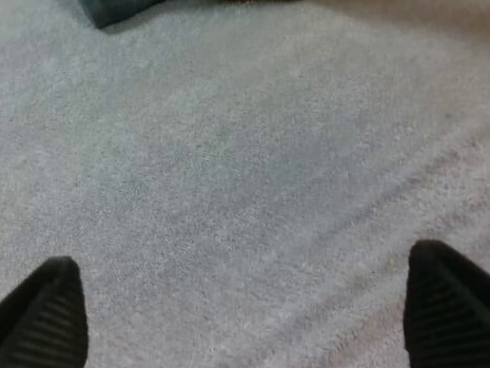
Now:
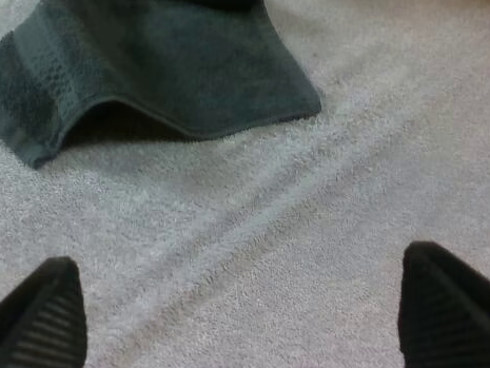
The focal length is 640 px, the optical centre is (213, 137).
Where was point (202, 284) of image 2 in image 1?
[332, 351]
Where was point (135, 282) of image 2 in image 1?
[264, 343]
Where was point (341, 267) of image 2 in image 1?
hidden
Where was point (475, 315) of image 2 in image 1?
on the gripper
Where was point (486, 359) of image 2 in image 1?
on the gripper
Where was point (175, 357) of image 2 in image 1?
out of view
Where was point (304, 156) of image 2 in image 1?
[437, 222]
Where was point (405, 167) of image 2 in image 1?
out of view
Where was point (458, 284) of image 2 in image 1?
on the gripper
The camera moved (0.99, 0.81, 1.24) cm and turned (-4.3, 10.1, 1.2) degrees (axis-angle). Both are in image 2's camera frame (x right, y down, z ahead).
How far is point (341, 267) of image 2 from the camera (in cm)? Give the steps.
In image 1: hidden, so can't triangulate
Depth by eye ≈ 40.2 cm
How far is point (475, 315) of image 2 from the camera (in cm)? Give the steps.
In image 1: it moves with the camera, so can't triangulate
Depth by eye ≈ 8.0 cm
